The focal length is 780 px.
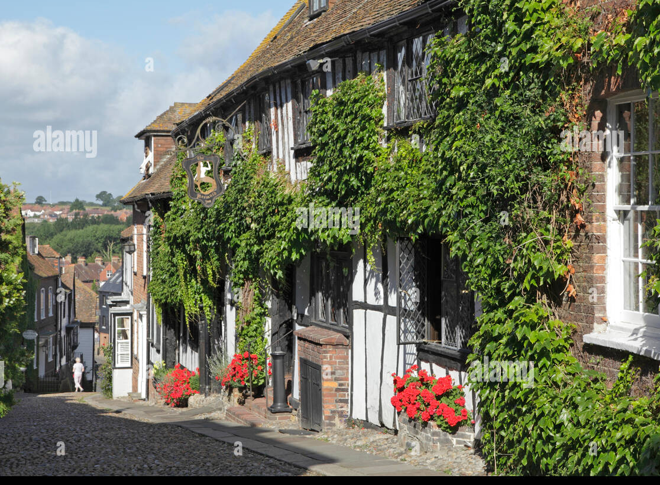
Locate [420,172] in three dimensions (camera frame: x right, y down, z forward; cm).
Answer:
(114, -89, 991)

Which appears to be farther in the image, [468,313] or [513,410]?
[468,313]

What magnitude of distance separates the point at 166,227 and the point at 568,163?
16.1m

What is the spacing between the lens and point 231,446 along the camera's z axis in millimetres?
12058

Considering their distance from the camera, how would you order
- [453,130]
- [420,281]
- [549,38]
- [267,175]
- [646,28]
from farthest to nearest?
[267,175] > [420,281] > [453,130] > [549,38] > [646,28]

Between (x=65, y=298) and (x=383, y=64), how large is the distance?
187 ft

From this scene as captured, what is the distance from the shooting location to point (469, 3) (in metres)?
8.42

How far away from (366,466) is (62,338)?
2291 inches

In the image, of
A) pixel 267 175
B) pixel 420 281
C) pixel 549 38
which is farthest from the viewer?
pixel 267 175

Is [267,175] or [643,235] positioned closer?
[643,235]

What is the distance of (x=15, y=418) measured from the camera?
1721cm

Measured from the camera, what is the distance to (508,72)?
782 centimetres

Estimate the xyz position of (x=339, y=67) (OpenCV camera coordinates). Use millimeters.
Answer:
(155, -2782, 12421)

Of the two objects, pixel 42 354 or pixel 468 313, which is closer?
pixel 468 313

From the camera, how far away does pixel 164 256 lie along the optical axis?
22297 millimetres

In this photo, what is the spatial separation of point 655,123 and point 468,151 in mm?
2127

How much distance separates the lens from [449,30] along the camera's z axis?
9556 mm

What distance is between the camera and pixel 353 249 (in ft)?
41.2

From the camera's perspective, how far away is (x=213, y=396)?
2075cm

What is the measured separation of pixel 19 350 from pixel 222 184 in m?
7.54

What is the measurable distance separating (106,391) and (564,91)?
29.5 m

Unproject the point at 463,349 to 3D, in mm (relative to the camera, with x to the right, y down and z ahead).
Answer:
(1668, 1339, 9796)

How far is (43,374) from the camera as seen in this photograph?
53585mm
